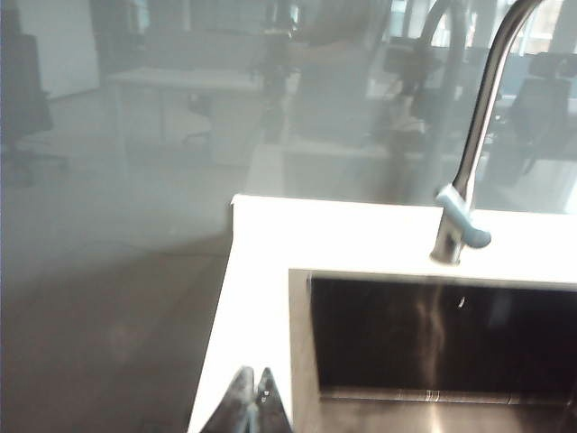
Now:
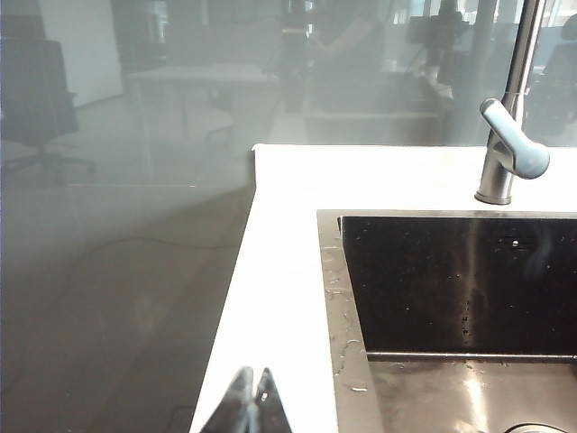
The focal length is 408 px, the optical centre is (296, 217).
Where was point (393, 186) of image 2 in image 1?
[359, 238]
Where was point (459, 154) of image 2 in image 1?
[419, 214]
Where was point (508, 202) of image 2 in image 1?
[458, 265]
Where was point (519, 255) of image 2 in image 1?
[463, 315]
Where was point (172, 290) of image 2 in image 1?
[150, 320]
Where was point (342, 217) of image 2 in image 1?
[310, 276]
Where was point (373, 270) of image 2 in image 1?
[336, 323]
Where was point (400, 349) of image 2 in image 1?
[357, 391]
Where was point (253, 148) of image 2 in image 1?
[232, 202]
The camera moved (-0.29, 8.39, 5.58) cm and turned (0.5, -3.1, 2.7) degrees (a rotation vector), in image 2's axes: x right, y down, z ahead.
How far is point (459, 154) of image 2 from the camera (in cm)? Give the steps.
Same point in image 1: (419, 214)
Lens distortion: small
Corrected for the turn = (419, 214) rotated by (-0.5, 3.1, -2.7) degrees = (443, 211)
Shift in y = 211 - 154 = 57 px
Pixels from centre = 211 - 217 = -6 px
Depth = (focal length × move down - pixels from centre × move ahead) / shift = (408 × 8.39 - (-6) × 5.58) / 57 = (3423.12 - (-33.48)) / 57 = 3456.6 / 57 = 60.6 cm
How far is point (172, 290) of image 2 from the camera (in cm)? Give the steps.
Same point in image 1: (150, 320)
Lens distortion: small
Corrected for the turn = (150, 320) rotated by (-0.5, 3.1, -2.7) degrees = (179, 328)
Shift in y = 328 - 290 = 38 px
Pixels from centre = 328 - 217 = 111 px
Depth = (focal length × move down - pixels from centre × move ahead) / shift = (408 × 8.39 - 111 × 5.58) / 38 = (3423.12 - 619.38) / 38 = 2803.74 / 38 = 73.8 cm
